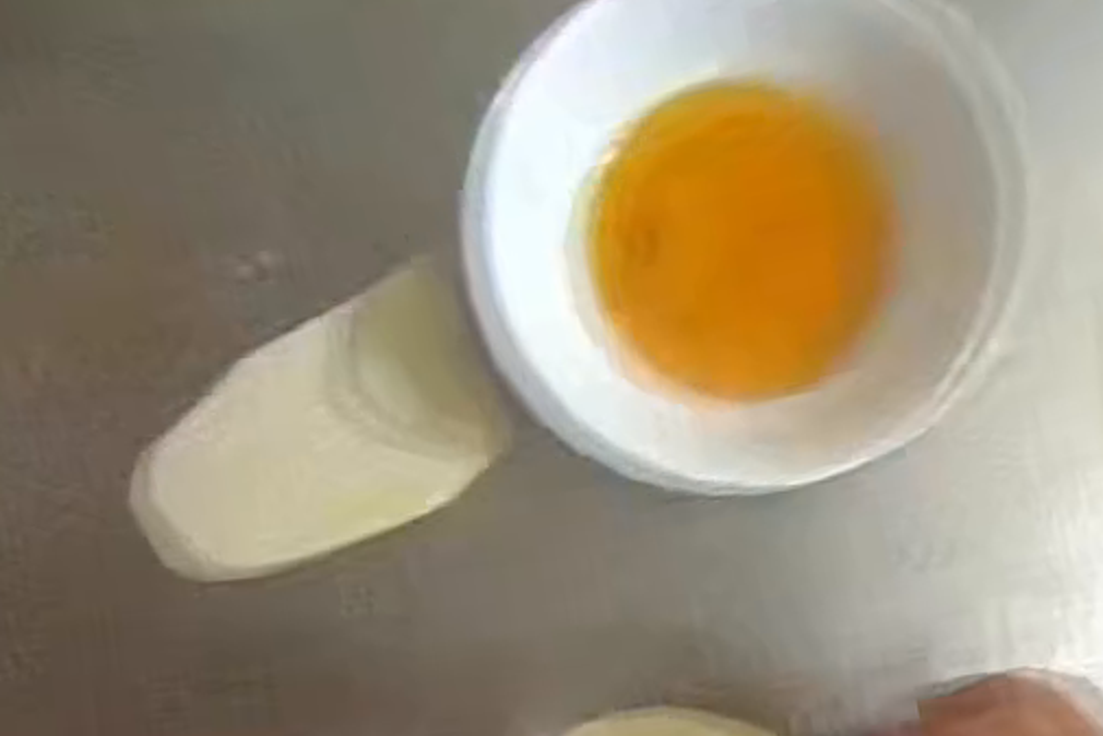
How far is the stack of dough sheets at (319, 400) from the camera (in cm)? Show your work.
Opposite edges: (143, 537), (479, 347)
Physical span ≈ 16.3 cm
Span in the image = sqrt((479 - 143)^2 + (537 - 347)^2) = 386 px
Focal length ≈ 1310 px
Depth = focal length * physical span / span in the image = 1310 * 16.3 / 386 = 55.3 cm
